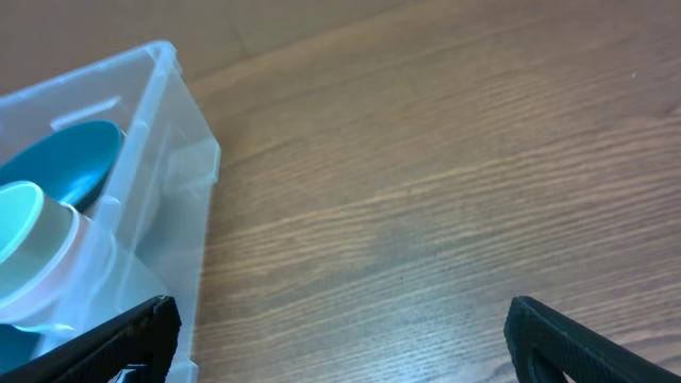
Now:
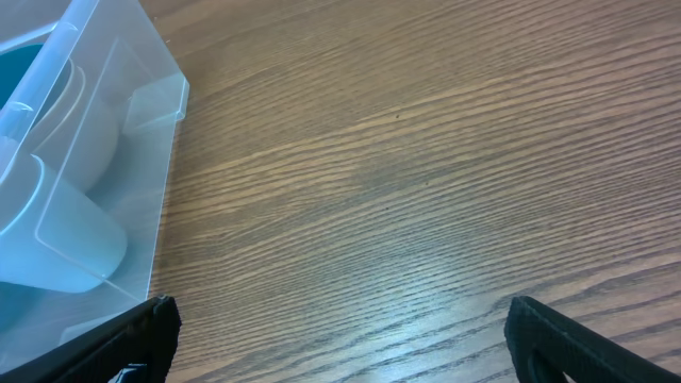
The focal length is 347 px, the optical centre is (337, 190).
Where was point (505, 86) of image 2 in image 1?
[503, 168]
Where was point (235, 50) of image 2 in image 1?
[262, 118]
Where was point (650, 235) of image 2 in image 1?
[627, 313]
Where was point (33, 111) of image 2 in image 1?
[121, 204]
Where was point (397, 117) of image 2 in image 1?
[408, 192]
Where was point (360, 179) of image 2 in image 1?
[377, 249]
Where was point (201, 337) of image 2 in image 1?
out of view
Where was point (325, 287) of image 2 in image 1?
[348, 349]
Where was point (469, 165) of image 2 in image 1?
[472, 240]
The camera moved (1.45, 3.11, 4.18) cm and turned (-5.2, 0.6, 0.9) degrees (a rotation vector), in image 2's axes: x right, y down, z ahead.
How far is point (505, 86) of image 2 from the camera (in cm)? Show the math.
Match in image 1: (503, 168)
Lens distortion: small
Without the rotation = (503, 168) rotated by (5.2, -0.6, -0.9) degrees = (500, 134)
Shift in y = 134 - 86 = 48 px
Pixels from centre = 134 - 190 = -56 px
Depth = (focal length * move down - pixels from centre * move ahead) / shift = (347 * 3.11 - (-56) * 4.18) / 48 = (1079.17 - (-234.08)) / 48 = 1313.25 / 48 = 27.4 cm
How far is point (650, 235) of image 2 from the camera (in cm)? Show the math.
Match in image 1: (627, 313)
Lens distortion: small
Without the rotation = (627, 313) rotated by (5.2, -0.6, -0.9) degrees = (615, 273)
Shift in y = 273 - 235 = 38 px
Pixels from centre = 273 - 190 = 83 px
Depth = (focal length * move down - pixels from centre * move ahead) / shift = (347 * 3.11 - 83 * 4.18) / 38 = (1079.17 - 346.94) / 38 = 732.23 / 38 = 19.3 cm
